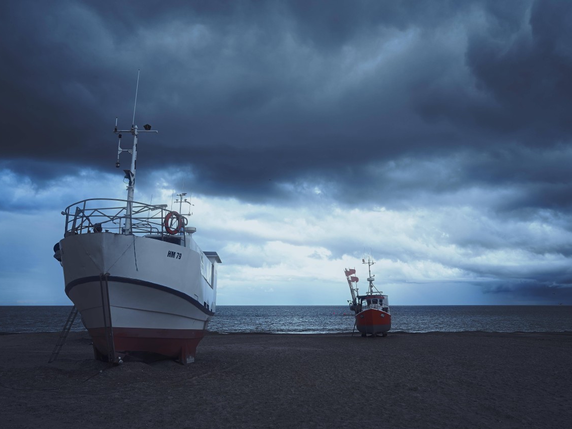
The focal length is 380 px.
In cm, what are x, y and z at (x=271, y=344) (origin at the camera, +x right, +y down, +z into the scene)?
(-108, 972, 2826)

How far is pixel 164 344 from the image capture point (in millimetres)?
13706

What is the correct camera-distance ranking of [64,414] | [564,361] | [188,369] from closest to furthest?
[64,414]
[188,369]
[564,361]

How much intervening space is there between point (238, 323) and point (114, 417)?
6921 cm

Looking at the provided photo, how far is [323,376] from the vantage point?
44.5ft

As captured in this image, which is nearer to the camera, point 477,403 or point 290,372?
point 477,403

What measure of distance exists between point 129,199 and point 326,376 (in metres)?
10.2

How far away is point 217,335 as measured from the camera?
39586mm

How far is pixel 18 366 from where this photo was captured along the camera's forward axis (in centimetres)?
1484

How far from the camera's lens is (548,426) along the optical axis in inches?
307

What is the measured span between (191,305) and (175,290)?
1.37 meters

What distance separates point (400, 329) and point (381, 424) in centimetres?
5113

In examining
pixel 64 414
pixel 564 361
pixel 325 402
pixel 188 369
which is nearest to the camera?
pixel 64 414

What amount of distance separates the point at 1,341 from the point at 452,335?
130 ft

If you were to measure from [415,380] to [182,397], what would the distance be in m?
7.69

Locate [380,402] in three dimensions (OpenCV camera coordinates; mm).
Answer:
(2440, 4868, 9714)

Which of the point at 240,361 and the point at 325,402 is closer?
the point at 325,402

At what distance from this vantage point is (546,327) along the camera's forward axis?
192 feet

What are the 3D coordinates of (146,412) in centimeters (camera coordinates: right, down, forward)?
(-316, 450, 864)

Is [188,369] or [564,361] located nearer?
[188,369]

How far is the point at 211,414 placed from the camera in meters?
8.56

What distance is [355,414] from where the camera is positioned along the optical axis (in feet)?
28.3

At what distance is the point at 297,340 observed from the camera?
32.2 m
